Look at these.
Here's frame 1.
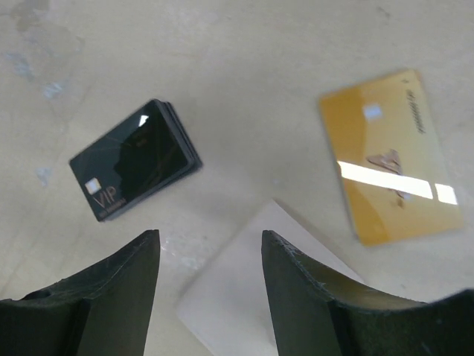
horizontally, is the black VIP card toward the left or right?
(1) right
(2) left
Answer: (2) left
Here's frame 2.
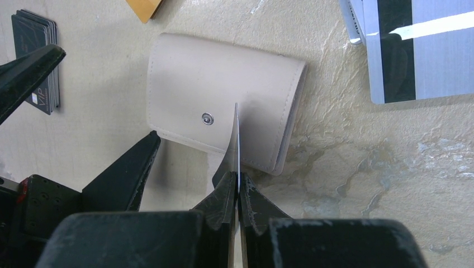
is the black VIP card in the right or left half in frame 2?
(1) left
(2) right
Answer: (1) left
